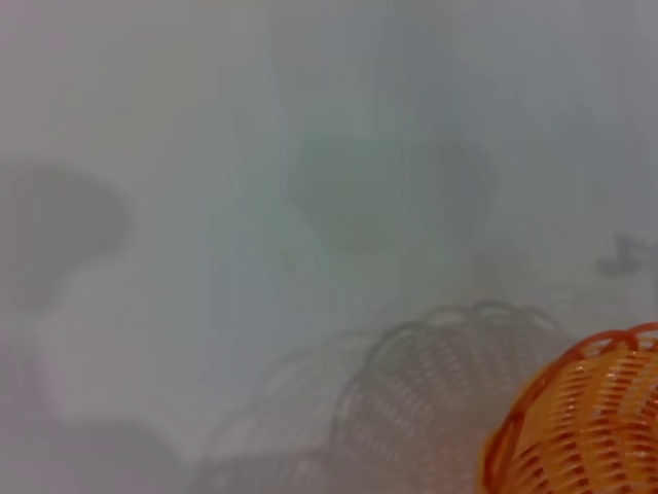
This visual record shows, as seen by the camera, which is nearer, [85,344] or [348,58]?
[85,344]

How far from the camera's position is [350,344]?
0.819ft

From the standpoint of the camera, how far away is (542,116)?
351 millimetres

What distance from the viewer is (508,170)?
32.5 centimetres

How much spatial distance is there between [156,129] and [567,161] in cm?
23.0

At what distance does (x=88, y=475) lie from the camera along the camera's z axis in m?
0.191

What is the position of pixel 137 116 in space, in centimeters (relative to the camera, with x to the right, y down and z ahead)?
(-6.7, -4.9, 23.0)

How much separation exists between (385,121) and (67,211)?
0.482 ft

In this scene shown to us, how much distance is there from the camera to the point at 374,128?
28.6 centimetres

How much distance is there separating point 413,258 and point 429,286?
14 mm

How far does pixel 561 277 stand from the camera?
32.4 cm

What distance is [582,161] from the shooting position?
0.359 meters

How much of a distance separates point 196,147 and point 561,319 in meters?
0.198

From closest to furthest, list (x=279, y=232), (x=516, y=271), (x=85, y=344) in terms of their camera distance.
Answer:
(x=85, y=344) < (x=279, y=232) < (x=516, y=271)

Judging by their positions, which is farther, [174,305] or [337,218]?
[337,218]

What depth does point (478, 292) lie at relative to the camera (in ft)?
0.957

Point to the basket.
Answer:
(576, 422)

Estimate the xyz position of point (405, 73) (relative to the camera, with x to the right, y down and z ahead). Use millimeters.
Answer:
(40, -86, 306)
